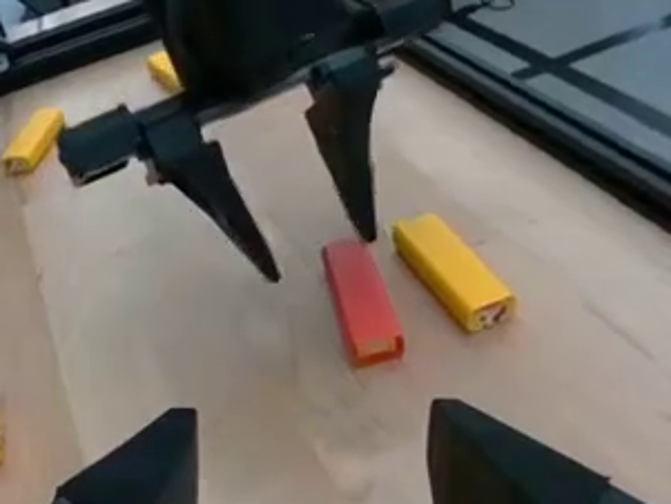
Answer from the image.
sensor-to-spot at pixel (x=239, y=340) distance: 35 centimetres.
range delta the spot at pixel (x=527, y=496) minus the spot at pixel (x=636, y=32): -227 centimetres.
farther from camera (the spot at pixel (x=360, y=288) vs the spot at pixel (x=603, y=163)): The spot at pixel (x=603, y=163).
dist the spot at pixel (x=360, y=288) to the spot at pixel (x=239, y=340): 6 centimetres.
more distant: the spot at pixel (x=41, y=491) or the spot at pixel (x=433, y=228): The spot at pixel (x=433, y=228).
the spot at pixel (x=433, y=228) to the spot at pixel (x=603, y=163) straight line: 10 centimetres.
